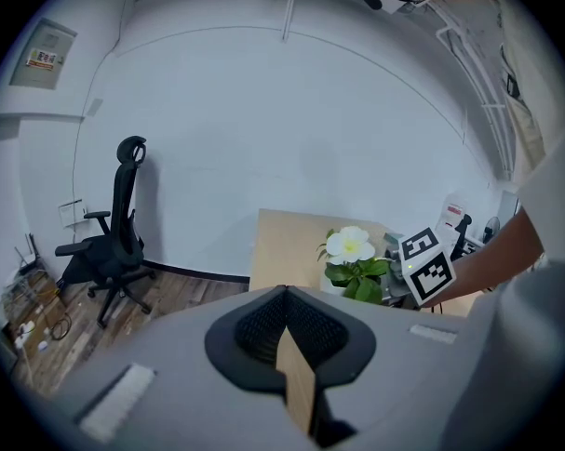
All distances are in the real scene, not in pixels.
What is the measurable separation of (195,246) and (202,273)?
28.7cm

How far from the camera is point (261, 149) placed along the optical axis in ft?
2.728

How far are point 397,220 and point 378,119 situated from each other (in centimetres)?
95.0

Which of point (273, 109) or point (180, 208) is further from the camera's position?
point (180, 208)

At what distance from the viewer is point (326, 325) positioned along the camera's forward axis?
6.2cm

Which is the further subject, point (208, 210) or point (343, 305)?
point (208, 210)

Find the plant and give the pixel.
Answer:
[356,264]

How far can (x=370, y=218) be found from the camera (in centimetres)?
111.5

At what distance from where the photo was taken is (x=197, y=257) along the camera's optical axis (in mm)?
1080

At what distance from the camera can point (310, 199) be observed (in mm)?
995

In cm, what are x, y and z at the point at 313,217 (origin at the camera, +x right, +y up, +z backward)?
(21.5, 5.8, -97.0)

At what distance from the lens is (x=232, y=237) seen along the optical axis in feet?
3.421

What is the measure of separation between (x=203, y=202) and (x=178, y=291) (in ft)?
2.555

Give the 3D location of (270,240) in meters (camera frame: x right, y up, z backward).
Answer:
(-0.047, -0.058, -0.544)

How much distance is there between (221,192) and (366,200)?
110.9 cm

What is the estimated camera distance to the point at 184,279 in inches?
43.27

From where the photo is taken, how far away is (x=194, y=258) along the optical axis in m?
1.083

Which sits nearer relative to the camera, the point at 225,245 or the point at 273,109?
the point at 273,109
